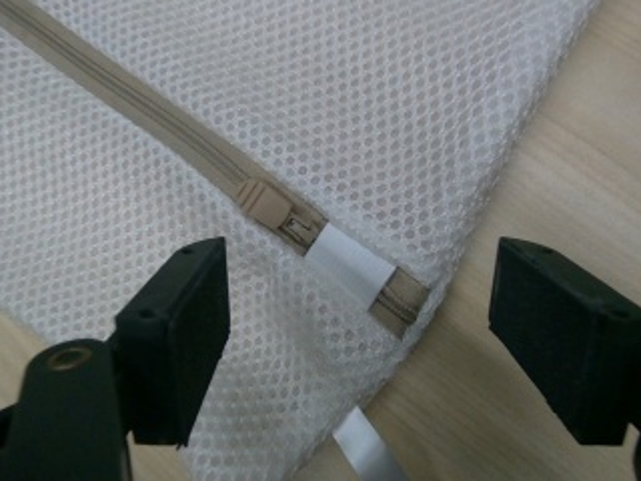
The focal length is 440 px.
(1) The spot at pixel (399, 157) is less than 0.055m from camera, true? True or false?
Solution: False
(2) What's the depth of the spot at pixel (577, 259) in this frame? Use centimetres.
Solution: About 13cm
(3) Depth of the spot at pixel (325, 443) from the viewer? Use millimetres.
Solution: About 111mm
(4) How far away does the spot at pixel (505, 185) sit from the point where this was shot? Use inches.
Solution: About 5in
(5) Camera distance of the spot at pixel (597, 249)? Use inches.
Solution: About 5in
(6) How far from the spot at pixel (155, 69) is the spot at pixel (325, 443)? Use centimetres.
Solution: About 13cm
